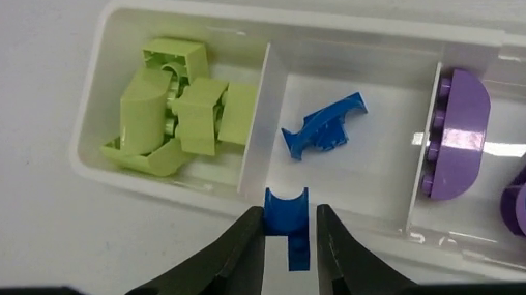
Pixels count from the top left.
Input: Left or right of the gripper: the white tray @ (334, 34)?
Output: right
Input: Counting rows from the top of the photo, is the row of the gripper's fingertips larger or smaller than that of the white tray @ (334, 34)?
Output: The row number is larger for the gripper's fingertips.
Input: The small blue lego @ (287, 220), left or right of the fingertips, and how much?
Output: From here, 1 millimetre left.
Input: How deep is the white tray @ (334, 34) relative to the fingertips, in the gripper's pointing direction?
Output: Looks like 85 millimetres.
